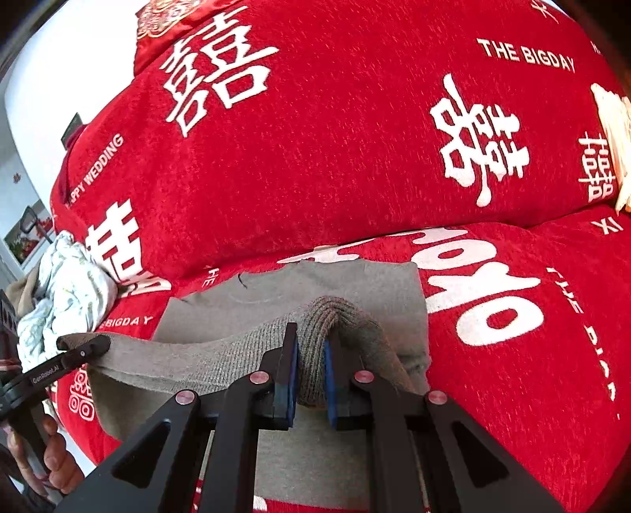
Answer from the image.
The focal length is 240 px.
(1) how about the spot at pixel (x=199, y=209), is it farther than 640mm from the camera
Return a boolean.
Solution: false
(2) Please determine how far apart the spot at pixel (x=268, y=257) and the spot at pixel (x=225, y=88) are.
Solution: 32.6cm
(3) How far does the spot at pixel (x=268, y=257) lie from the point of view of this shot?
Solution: 46.0cm
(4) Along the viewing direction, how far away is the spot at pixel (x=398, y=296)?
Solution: 26.5cm
